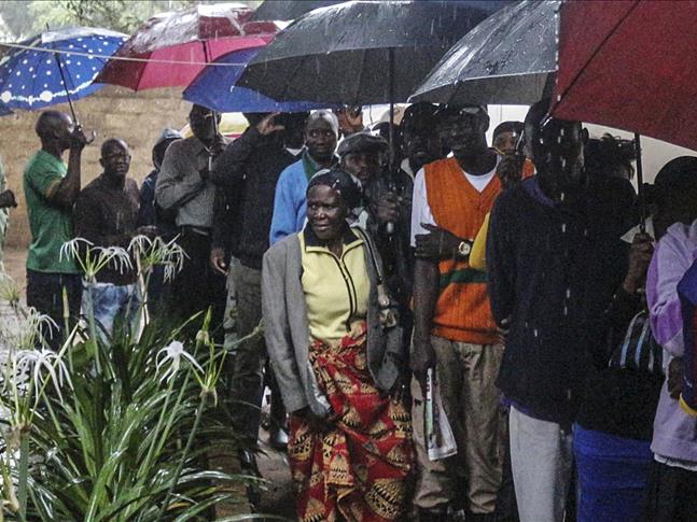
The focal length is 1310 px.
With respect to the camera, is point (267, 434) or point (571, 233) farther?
point (267, 434)

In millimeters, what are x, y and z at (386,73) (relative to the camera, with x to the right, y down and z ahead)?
(205, -1021, 7114)

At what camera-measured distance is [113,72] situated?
9275 mm

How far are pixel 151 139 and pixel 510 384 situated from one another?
12689 mm

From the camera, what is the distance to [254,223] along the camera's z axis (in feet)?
24.5

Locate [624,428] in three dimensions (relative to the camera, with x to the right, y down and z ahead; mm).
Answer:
(957, 583, 4514)

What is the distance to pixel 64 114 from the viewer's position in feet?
28.7

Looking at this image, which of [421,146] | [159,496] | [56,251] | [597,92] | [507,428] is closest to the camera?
[597,92]

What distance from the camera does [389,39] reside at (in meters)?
5.57

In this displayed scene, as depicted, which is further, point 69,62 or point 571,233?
point 69,62

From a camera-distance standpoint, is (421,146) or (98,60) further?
(98,60)

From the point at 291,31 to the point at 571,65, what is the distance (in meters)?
3.13

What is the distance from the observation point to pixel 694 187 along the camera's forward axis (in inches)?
175

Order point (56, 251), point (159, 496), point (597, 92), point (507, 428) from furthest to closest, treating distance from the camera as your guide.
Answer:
1. point (56, 251)
2. point (507, 428)
3. point (159, 496)
4. point (597, 92)

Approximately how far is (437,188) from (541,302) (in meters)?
1.21

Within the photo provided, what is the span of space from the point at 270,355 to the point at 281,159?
1.77m

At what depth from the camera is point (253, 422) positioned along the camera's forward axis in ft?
25.0

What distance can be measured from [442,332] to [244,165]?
83.3 inches

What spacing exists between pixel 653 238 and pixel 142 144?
13.3 meters

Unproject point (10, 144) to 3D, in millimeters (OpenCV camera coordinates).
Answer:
(-4429, -1524, 17216)

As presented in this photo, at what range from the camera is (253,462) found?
6.10 metres

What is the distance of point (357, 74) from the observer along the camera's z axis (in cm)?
706

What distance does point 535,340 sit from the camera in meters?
4.86
